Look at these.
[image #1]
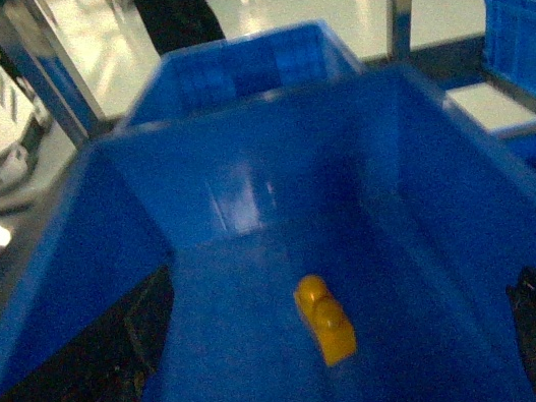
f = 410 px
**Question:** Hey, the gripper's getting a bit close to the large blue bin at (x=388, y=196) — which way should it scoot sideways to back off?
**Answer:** left

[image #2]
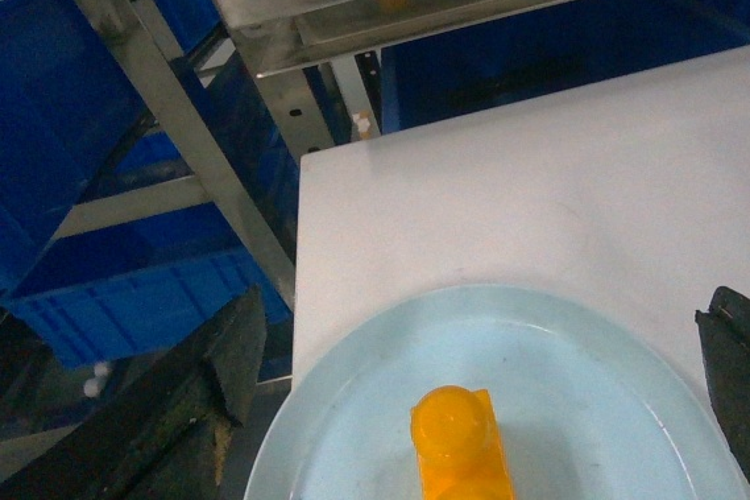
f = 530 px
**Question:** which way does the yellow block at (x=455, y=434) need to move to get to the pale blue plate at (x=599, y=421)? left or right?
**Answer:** right

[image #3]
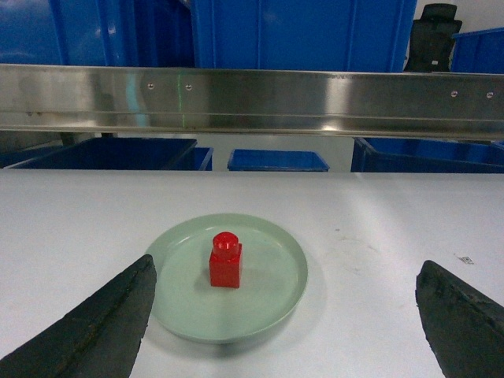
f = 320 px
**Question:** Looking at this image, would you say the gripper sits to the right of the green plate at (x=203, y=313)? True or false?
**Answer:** true

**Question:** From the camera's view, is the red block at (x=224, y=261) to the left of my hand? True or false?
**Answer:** true

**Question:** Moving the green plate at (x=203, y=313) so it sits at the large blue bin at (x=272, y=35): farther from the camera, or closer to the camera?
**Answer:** farther

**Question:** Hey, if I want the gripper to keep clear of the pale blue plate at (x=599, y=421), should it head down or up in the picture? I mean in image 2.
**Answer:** up

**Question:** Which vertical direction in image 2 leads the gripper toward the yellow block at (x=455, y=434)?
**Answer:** down

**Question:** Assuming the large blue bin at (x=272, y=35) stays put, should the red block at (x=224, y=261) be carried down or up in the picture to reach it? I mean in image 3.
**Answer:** up

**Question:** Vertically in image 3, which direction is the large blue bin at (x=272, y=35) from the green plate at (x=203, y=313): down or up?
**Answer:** up

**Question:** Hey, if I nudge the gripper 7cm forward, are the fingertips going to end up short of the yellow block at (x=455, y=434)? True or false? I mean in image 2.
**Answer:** false

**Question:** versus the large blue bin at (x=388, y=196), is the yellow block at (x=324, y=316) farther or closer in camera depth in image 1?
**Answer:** closer

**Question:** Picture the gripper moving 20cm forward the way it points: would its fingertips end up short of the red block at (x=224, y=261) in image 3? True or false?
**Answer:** false

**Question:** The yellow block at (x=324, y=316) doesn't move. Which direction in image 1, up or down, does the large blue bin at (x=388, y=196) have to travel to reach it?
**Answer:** down

